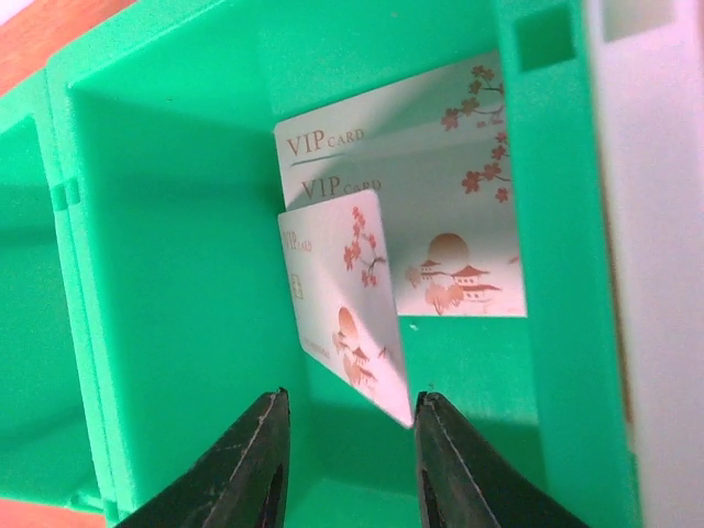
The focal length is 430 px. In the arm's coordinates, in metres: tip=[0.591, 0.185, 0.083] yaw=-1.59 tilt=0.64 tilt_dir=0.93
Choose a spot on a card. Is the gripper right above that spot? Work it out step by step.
Card: at (421, 140)
Spot straight below the gripper: (443, 347)
Offset right in the picture ≈ -0.003 m
Offset up in the picture ≈ 0.066 m
Picture right, in the arm's axes = (cos(yaw), sin(yaw)) = (cos(-1.59), sin(-1.59)) = (-0.019, -1.000)
Picture up, in the arm's axes = (-sin(yaw), cos(yaw)) = (1.000, -0.019)
Move = offset right × picture right + offset up × picture up = -0.003 × (-0.019, -1.000) + 0.066 × (1.000, -0.019) = (0.066, 0.002) m
Goal = tip + move = (0.591, 0.185) + (0.066, 0.002) = (0.657, 0.187) m
Length of the move = √(0.066² + 0.002²) = 0.066 m
Lined up (within 0.02 m)? 0.066 ≥ 0.02, so no
